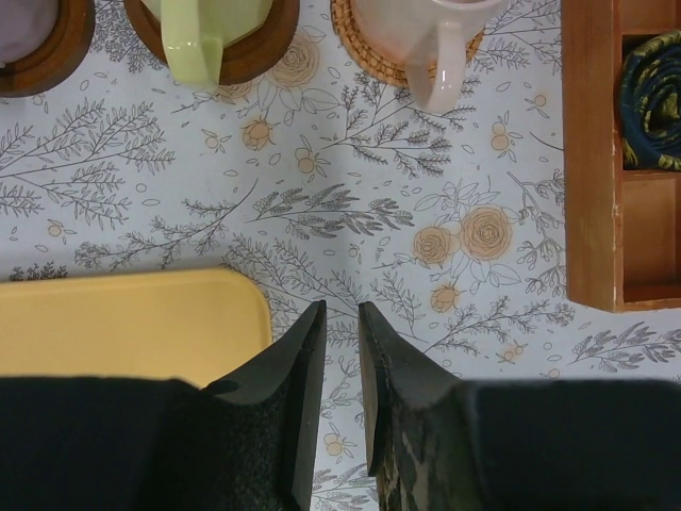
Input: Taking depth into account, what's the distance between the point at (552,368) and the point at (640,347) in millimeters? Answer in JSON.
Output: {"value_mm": 73}
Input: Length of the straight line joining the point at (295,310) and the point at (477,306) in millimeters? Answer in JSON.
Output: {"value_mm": 132}
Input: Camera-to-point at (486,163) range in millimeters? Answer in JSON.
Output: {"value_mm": 296}
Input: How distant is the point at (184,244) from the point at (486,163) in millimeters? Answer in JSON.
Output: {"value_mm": 217}
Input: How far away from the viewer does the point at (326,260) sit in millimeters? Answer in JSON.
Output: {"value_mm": 289}
